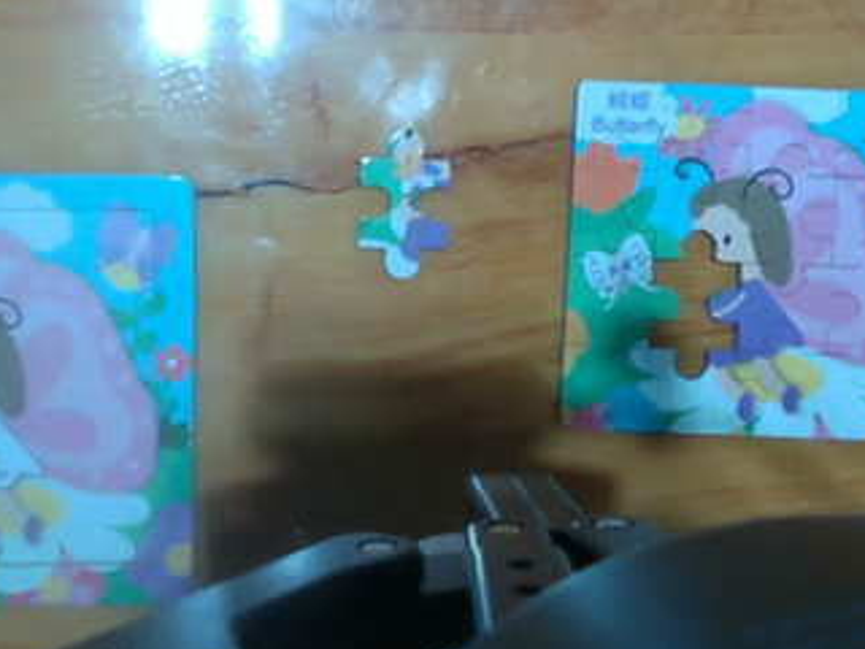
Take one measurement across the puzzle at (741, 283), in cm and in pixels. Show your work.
True size ~ 12.0 cm
Edges: (734, 434), (752, 88)
Size in the image = sqrt((752 - 734)**2 + (434 - 88)**2) = 346 px
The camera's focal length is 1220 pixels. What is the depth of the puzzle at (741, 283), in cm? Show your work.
Depth = focal length * true size / size in the image = 1220 * 12.0 / 346 = 42.3 cm
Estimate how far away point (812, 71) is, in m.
0.42
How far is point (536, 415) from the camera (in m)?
0.43
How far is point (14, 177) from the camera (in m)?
0.41
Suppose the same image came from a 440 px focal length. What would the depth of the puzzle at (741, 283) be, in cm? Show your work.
Depth = focal length * true size / size in the image = 440 * 12.0 / 346 = 15.3 cm
